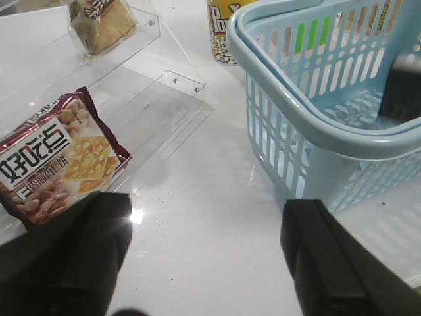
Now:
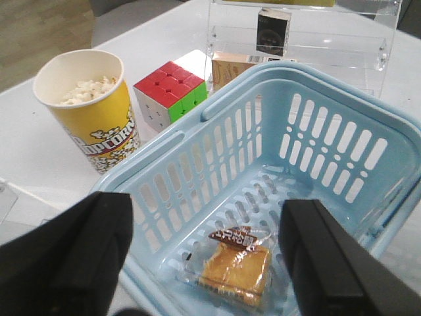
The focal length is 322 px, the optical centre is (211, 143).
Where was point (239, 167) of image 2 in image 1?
[351, 77]
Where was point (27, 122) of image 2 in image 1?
[165, 13]
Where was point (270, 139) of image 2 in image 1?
[391, 59]
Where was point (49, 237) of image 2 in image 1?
on the gripper
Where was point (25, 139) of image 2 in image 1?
[162, 24]
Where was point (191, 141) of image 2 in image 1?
[327, 9]
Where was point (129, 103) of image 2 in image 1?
out of view
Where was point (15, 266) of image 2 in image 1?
on the gripper
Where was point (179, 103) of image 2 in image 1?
hidden
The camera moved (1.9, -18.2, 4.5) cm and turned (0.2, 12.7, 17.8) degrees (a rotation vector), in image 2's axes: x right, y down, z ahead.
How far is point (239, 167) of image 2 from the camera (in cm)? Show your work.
Same point in image 1: (351, 77)
Lens distortion: small
Without the rotation = (351, 77) rotated by (-0.2, -12.7, -17.8) degrees = (249, 55)
Parallax in y = 55 - 167 = -112 px
Pixels from centre = 55 - 143 = -88 px
Depth = (focal length * move down - pixels from centre * move ahead) / parallax = (322 * (-18.2) - (-88) * 4.5) / (-112) = (-5860.4 - (-396)) / (-112) = -5464.4 / (-112) = 48.8 cm
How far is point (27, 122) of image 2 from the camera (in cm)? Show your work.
Same point in image 1: (165, 13)
Lens distortion: small
Without the rotation = (165, 13) rotated by (-0.2, -12.7, -17.8) degrees = (48, 38)
Parallax in y = 38 - 122 = -84 px
Pixels from centre = 38 - 143 = -105 px
Depth = (focal length * move down - pixels from centre * move ahead) / parallax = (322 * (-18.2) - (-105) * 4.5) / (-84) = (-5860.4 - (-472.5)) / (-84) = -5387.9 / (-84) = 64.1 cm
